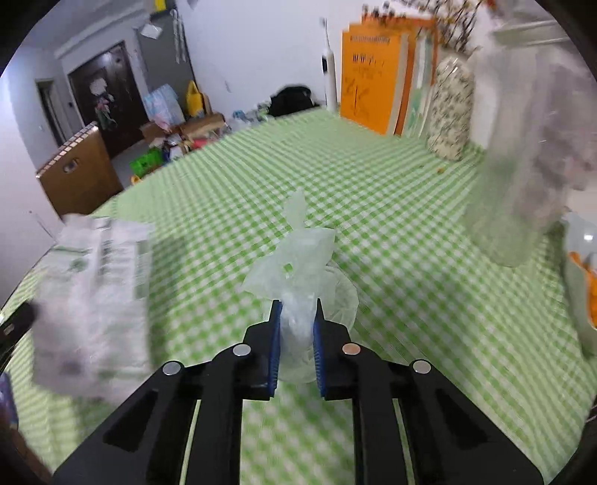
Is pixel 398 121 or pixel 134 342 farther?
pixel 398 121

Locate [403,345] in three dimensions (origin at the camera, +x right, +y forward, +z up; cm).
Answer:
(7.8, 14.6, -7.2)

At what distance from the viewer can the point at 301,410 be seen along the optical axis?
12.5 centimetres

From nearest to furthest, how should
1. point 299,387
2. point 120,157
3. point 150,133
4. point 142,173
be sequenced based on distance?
point 299,387 < point 142,173 < point 150,133 < point 120,157

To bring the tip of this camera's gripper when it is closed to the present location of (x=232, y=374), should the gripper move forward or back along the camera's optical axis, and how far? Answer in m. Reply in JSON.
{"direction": "back", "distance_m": 0.066}

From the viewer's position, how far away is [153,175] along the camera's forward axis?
1.230ft

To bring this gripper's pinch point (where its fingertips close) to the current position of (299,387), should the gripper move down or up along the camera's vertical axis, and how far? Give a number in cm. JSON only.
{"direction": "down", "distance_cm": 5.9}

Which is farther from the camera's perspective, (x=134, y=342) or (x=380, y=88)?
(x=380, y=88)

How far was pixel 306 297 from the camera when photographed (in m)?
0.123

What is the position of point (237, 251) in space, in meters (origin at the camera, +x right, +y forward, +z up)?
(-0.058, 0.221, -0.004)

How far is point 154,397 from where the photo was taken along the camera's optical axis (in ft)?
0.167

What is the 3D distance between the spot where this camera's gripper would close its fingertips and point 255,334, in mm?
44

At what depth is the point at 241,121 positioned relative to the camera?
2.358 feet

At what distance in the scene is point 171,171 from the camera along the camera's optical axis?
0.367m

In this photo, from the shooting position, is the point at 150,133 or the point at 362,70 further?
the point at 150,133

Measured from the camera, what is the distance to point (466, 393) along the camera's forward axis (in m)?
0.108

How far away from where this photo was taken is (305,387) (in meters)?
0.136

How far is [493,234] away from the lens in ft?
0.543

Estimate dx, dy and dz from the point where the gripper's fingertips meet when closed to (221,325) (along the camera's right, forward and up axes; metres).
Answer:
(-0.062, 0.043, -0.026)

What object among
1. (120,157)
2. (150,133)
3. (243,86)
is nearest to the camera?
(243,86)

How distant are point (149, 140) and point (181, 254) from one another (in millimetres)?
3470

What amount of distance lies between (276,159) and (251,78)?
992 millimetres

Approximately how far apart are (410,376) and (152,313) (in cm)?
21.3

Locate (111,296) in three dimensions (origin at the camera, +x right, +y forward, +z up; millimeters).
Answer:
(-152, 141, -40)

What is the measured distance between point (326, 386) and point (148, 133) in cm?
364.2

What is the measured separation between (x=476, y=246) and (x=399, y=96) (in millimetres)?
286

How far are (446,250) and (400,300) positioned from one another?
7.9 cm
